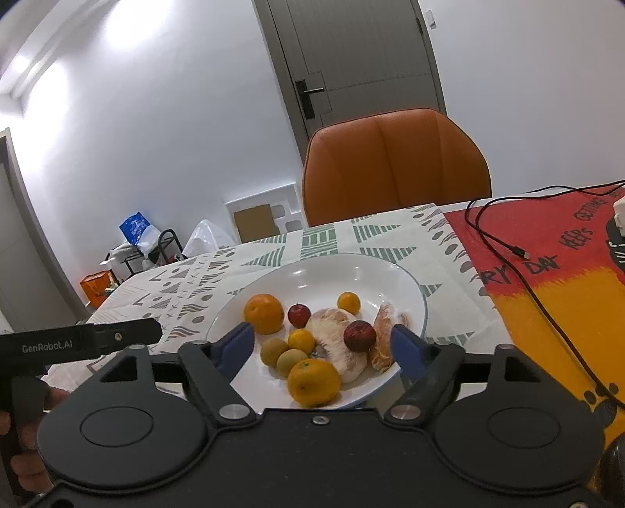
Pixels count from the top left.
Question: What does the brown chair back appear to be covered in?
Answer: Leather or imitation leather

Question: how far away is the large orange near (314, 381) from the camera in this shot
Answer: 19.5 cm.

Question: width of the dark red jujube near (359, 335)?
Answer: 2.6 cm.

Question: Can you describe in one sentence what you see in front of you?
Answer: My black gripper with blue-tipped fingers is in front of a white plate of assorted fruit on a table with a patterned cloth, with a brown chair and a grey door behind it.

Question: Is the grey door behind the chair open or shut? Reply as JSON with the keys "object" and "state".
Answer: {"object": "grey door", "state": "shut"}

